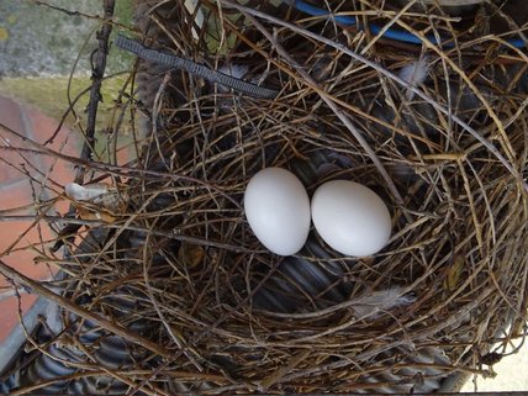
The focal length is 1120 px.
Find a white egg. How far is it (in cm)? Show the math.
Location: (278, 210)
Opposite edges: (267, 168), (290, 254)
Apparent size = sqrt((290 - 267)**2 + (254 - 168)**2) = 89 px
Physical size ~ 3.8 cm
Depth = focal length * physical size / apparent size = 1120 * 3.8 / 89 = 47.8 cm
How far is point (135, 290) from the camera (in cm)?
48.8
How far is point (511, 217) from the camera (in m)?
0.476
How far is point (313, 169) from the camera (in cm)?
49.4
